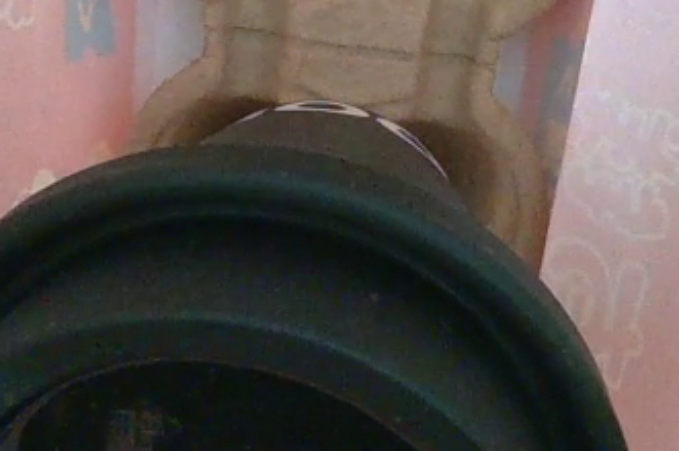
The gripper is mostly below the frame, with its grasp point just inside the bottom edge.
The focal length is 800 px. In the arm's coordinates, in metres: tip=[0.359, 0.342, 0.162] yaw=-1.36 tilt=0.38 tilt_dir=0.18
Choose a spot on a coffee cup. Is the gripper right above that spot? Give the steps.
Coffee cup: pixel (257, 351)
Going straight down, the gripper lands at: (327, 438)
Gap right in the image ~ -0.006 m
Gap up in the image ~ 0.018 m
Image right, in the arm's axes = (cos(yaw), sin(yaw)) = (cos(-1.36), sin(-1.36)) = (0.209, -0.978)
Image up, in the arm's axes = (-sin(yaw), cos(yaw)) = (0.978, 0.209)
Move = gap right * image right + gap up * image up = -0.006 * (0.209, -0.978) + 0.018 * (0.978, 0.209) = (0.016, 0.010) m
Goal = tip + move = (0.359, 0.342) + (0.016, 0.010) = (0.375, 0.352) m
Length of the move = sqrt(0.016**2 + 0.010**2) = 0.019 m
Lined up (within 0.02 m)? 0.019 < 0.02, so yes
